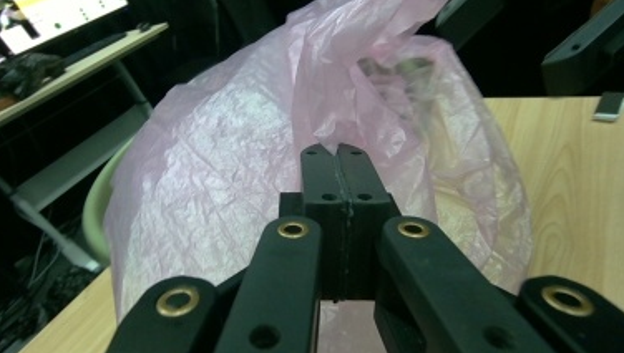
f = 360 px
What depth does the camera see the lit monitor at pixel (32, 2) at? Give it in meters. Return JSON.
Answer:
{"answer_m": 1.509}
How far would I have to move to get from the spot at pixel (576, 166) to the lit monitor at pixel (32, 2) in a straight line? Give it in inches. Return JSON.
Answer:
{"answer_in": 79.5}
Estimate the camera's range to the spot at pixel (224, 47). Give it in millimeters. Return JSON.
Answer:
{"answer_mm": 1922}
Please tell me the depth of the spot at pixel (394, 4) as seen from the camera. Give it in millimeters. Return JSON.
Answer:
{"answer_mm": 139}
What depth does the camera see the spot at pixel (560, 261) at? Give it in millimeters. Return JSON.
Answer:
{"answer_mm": 306}
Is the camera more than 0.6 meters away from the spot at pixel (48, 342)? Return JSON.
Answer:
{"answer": false}
